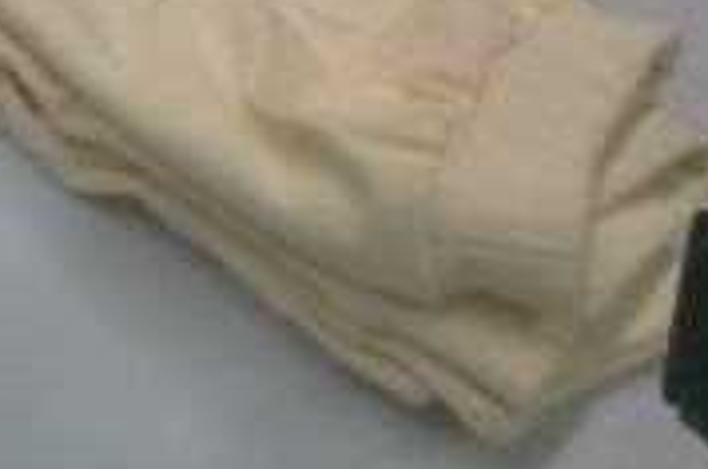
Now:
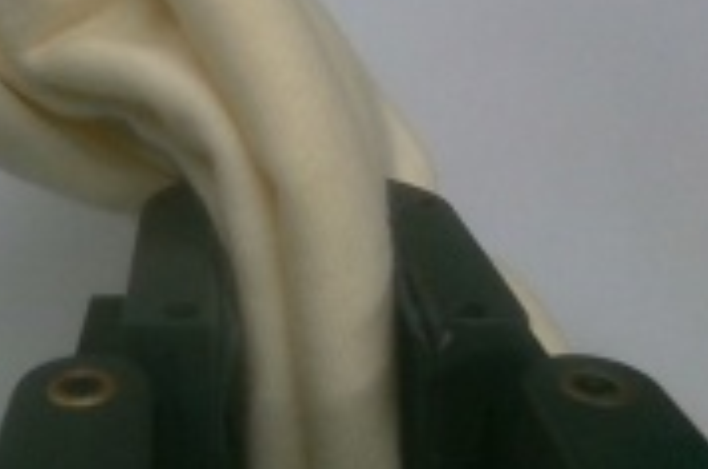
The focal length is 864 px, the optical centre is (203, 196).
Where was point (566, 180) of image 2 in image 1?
hidden
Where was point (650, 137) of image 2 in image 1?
[667, 21]
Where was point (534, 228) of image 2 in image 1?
hidden
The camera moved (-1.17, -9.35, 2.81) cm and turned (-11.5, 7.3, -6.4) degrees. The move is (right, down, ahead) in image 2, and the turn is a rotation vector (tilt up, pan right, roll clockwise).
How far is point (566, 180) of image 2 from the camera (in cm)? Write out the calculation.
Match in image 1: hidden, so can't triangulate
Depth by eye ≈ 27.9 cm
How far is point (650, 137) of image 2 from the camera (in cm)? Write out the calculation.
Match in image 1: (667, 21)
Lens distortion: small
Without the rotation = (667, 21) rotated by (11.5, -7.3, 6.4) degrees = (580, -105)
Parallax in y = -105 − 137 = -242 px
Pixels from centre = -105 − 196 = -301 px
Depth = (focal length × move down − pixels from centre × move ahead) / parallax = (864 × (-9.35) − (-301) × 2.81) / (-242) = (-8078.4 − (-845.81)) / (-242) = -7232.59 / (-242) = 29.9 cm
